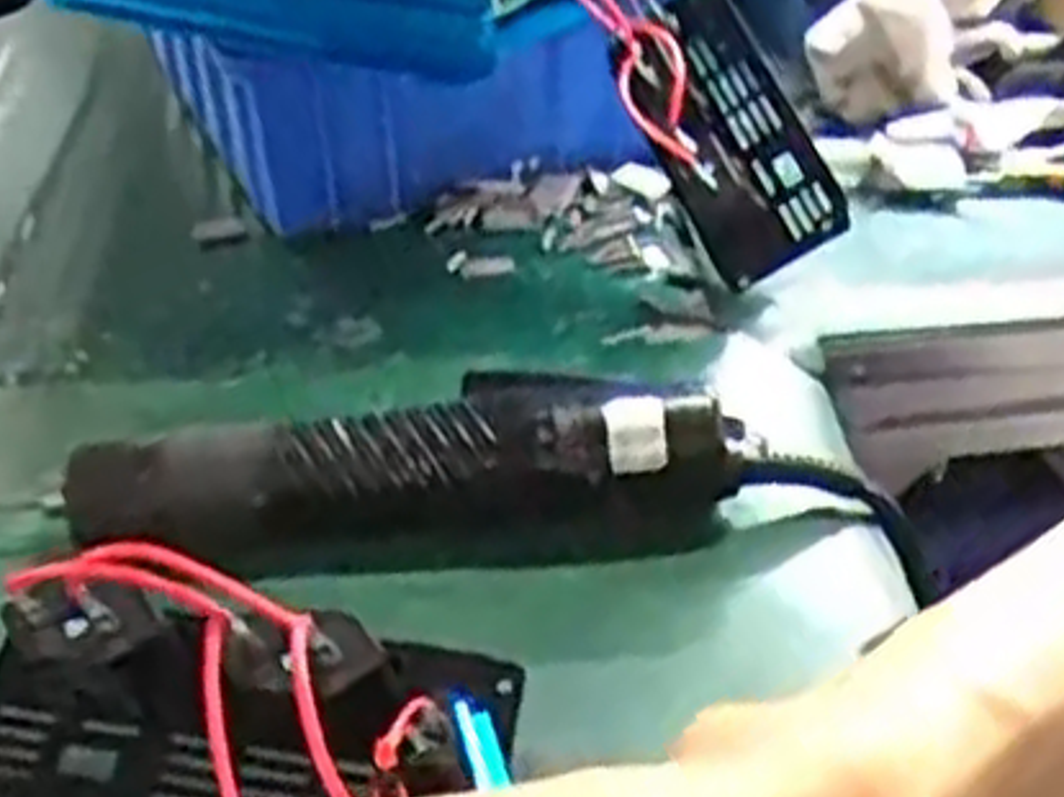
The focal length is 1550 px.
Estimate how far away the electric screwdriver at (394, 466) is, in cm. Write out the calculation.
Edge pixels: (65, 479), (732, 457)
True span across the view ≈ 20.2 cm
Span in the image = √((732 - 65)² + (479 - 457)²) = 667 px
Distance = focal length · true span / span in the image = 1550 · 20.2 / 667 = 46.9 cm
